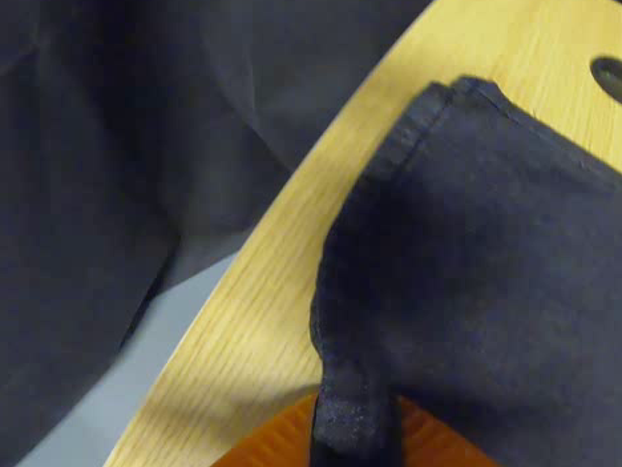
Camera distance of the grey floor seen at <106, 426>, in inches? 32.0
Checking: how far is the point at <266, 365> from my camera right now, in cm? 14.5
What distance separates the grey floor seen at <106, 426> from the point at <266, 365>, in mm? 931
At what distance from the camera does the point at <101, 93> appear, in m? 0.407
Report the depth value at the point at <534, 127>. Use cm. 17.6
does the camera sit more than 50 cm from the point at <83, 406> yes
